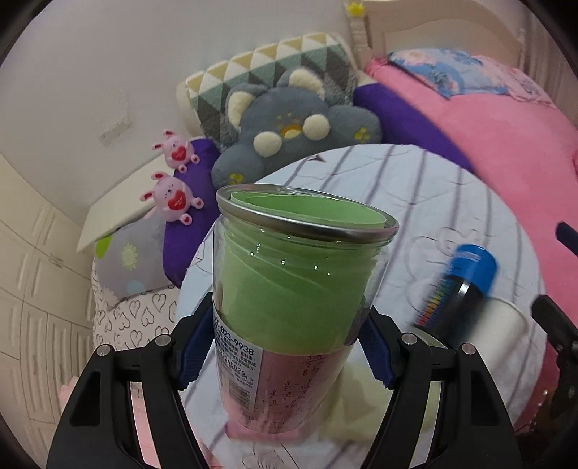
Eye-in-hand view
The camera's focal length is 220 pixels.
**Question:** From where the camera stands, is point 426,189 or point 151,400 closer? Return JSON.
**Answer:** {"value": "point 151,400"}

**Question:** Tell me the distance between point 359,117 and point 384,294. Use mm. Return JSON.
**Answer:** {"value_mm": 647}

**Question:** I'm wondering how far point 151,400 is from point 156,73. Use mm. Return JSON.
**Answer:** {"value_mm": 1126}

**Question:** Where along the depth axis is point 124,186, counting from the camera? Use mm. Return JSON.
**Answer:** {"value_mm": 1054}

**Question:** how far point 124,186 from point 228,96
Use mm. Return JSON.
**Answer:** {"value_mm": 857}

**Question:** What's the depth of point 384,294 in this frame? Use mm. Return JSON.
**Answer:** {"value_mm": 230}

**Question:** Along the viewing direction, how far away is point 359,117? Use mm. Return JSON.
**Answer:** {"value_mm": 648}

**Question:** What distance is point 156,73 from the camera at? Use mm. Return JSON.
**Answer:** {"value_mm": 665}

